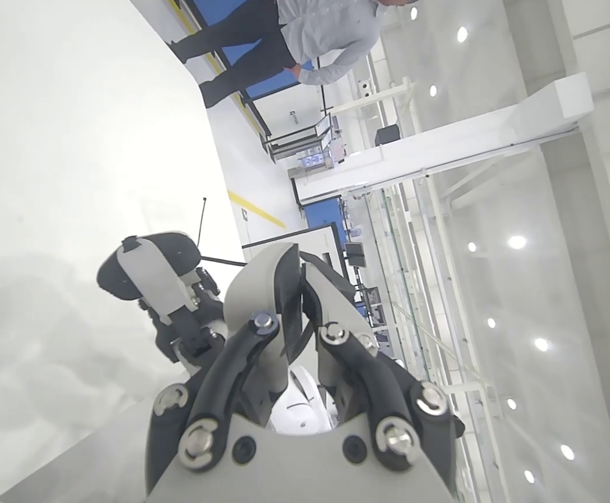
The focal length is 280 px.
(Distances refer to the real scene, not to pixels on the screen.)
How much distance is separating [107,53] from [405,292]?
495.0cm

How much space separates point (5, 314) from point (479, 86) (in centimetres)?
401.0

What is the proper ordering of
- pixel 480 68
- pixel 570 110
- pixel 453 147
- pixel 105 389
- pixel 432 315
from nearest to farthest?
pixel 105 389 → pixel 570 110 → pixel 453 147 → pixel 480 68 → pixel 432 315

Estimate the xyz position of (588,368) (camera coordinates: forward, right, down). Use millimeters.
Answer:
(2445, 2716, 1113)

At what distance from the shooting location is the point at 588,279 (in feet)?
7.737

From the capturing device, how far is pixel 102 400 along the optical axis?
0.717ft

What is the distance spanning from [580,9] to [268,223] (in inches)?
115.67

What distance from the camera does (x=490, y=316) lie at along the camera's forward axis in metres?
3.548

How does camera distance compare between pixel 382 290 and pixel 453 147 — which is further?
pixel 382 290

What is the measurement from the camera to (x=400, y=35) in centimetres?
419.7

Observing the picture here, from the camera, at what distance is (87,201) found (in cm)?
26.0

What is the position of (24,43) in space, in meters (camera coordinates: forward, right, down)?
(0.234, -0.259, -0.192)

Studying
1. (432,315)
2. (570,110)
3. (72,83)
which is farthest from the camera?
(432,315)

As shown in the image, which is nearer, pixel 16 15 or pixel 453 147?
pixel 16 15

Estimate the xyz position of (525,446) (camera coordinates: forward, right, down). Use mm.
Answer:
(3343, 2917, 2580)

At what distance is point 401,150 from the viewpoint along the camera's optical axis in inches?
111.47

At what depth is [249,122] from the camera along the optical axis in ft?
9.884

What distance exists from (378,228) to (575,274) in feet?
8.717

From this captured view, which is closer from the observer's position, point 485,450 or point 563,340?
point 563,340

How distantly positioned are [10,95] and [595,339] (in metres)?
3.747

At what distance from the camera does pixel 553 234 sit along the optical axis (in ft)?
8.432

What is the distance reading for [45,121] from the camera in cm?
23.8

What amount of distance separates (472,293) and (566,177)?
189.6 centimetres
